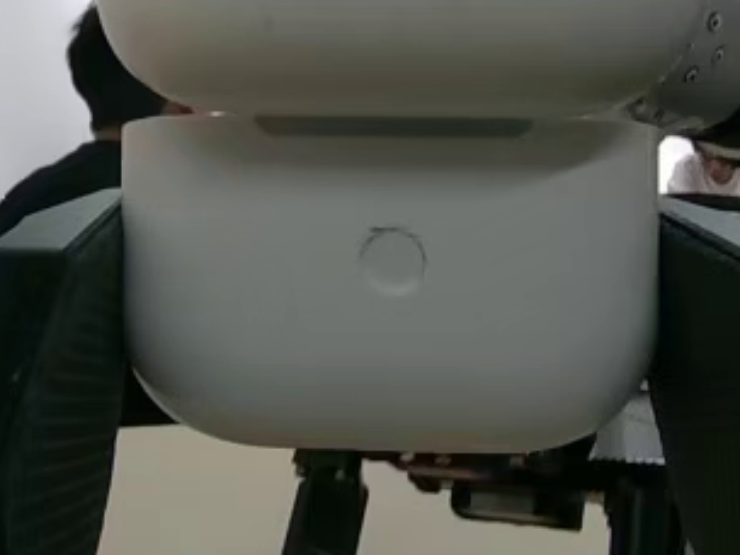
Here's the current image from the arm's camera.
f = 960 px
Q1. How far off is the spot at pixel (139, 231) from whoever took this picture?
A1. approx. 3.5 inches

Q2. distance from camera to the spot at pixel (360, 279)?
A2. approx. 3.4 inches

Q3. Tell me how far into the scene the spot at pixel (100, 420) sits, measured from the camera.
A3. approx. 3.3 inches

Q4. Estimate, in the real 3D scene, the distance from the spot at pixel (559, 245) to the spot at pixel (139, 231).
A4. approx. 1.5 inches

